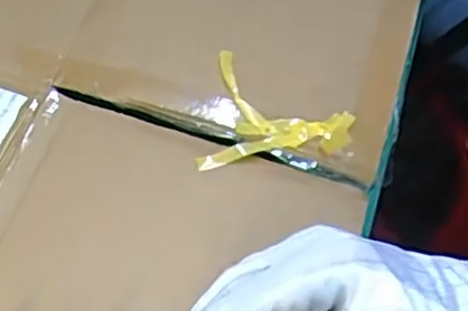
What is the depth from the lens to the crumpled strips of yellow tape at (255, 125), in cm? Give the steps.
Edges: (197, 166), (354, 117)
Physical size across the view ≈ 9.9 cm
Size in the image = √((354 - 197)² + (166 - 117)²) = 164 px
Focal length ≈ 680 px
Depth = focal length × physical size / size in the image = 680 × 9.9 / 164 = 41.0 cm
